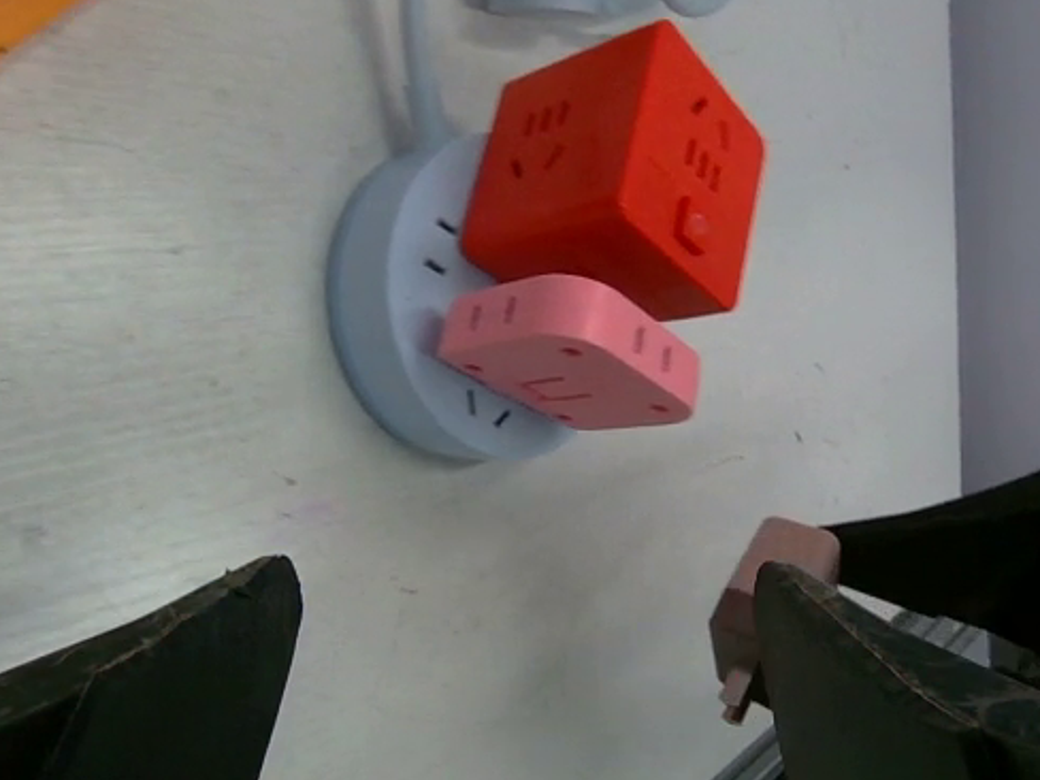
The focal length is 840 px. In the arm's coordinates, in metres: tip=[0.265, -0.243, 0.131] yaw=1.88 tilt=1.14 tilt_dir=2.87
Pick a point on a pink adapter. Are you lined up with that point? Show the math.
Pink adapter: pixel (570, 350)
Where the gripper would land, going straight down: (214, 542)
Gap right in the image ≈ 0.051 m
Gap up in the image ≈ 0.049 m
Image right, in the arm's axes = (cos(yaw), sin(yaw)) = (cos(1.88), sin(1.88)) = (-0.304, 0.953)
Image up, in the arm's axes = (-sin(yaw), cos(yaw)) = (-0.953, -0.304)
Move = gap right × image right + gap up × image up = 0.051 × (-0.304, 0.953) + 0.049 × (-0.953, -0.304) = (-0.062, 0.034) m
Target = tip + move = (0.265, -0.243) + (-0.062, 0.034) = (0.203, -0.209) m
Length of the move = √((-0.062)² + 0.034²) = 0.071 m
Lined up (within 0.02 m)? 0.071 ≥ 0.02, so no
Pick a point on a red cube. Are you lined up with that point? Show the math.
Red cube: pixel (612, 169)
Where the gripper would land, going straight down: (214, 542)
Gap right in the image ≈ 0.057 m
Gap up in the image ≈ 0.093 m
Image right, in the arm's axes = (cos(yaw), sin(yaw)) = (cos(1.88), sin(1.88)) = (-0.304, 0.953)
Image up, in the arm's axes = (-sin(yaw), cos(yaw)) = (-0.953, -0.304)
Move = gap right × image right + gap up × image up = 0.057 × (-0.304, 0.953) + 0.093 × (-0.953, -0.304) = (-0.106, 0.026) m
Target = tip + move = (0.265, -0.243) + (-0.106, 0.026) = (0.159, -0.217) m
Length of the move = √((-0.106)² + 0.026²) = 0.109 m
Lined up (within 0.02 m)? 0.109 ≥ 0.02, so no
